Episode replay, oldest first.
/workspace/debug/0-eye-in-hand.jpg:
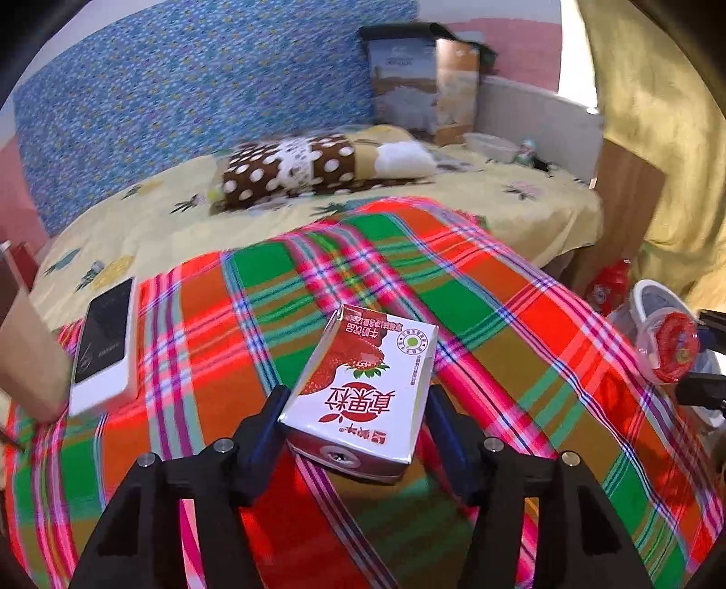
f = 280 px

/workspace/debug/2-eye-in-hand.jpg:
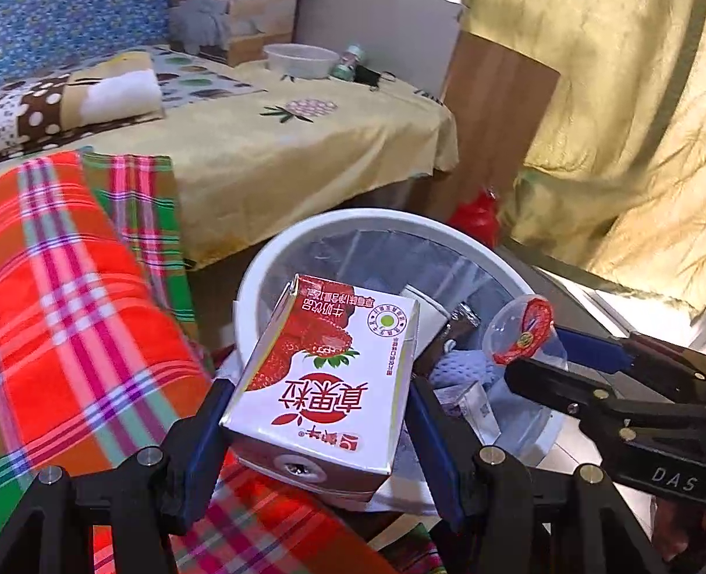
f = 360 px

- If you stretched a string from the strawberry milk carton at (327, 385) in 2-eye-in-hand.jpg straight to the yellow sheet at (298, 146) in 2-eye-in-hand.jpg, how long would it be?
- 0.561 metres
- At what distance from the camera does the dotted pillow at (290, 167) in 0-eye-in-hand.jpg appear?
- 0.477 metres
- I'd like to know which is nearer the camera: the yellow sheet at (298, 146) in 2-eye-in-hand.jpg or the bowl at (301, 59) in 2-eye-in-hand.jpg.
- The yellow sheet
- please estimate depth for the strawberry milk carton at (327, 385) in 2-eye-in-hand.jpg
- 0.106 metres
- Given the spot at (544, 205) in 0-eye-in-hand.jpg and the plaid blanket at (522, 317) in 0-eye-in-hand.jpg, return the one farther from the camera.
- The spot at (544, 205) in 0-eye-in-hand.jpg
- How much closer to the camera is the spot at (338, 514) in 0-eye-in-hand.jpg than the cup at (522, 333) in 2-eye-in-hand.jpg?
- 0.080 metres
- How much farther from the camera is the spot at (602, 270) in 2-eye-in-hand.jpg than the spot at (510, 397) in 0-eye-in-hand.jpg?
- 0.763 metres
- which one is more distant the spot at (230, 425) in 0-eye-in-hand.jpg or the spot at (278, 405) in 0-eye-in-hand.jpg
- The spot at (230, 425) in 0-eye-in-hand.jpg
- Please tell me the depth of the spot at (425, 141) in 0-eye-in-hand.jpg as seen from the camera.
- 0.970 metres
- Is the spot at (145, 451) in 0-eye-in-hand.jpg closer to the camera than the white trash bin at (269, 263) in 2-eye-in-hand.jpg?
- Yes
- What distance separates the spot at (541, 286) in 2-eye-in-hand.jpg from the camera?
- 1.019 metres
